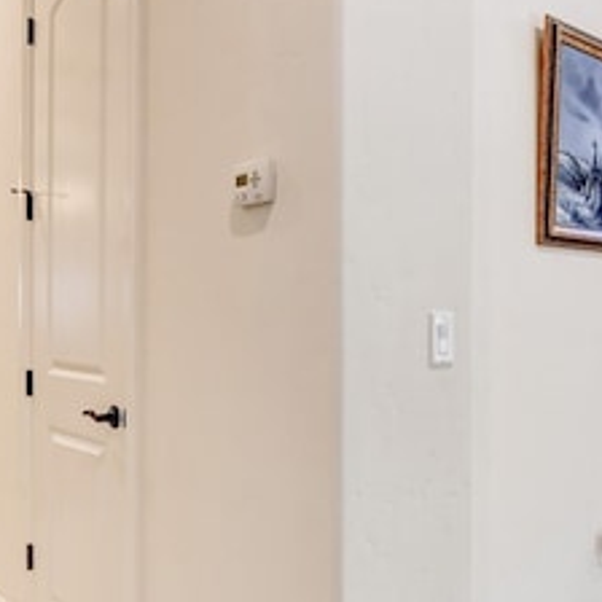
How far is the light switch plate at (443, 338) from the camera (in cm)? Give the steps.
Edge pixels: (442, 310), (441, 367)
Physical span ≈ 12.8 cm
Apparent span = √((442 − 441)² + (367 − 310)²) = 57 px
Focal length ≈ 790 px
Depth = focal length × physical span / apparent span = 790 × 12.8 / 57 = 177.4 cm
